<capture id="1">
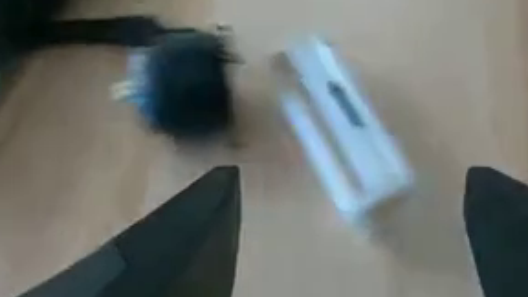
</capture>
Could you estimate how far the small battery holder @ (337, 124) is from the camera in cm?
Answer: ~17.6 cm
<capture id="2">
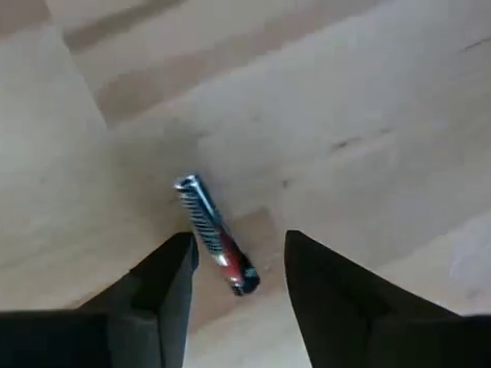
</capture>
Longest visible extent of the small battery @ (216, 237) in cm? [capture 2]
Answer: ~4.4 cm
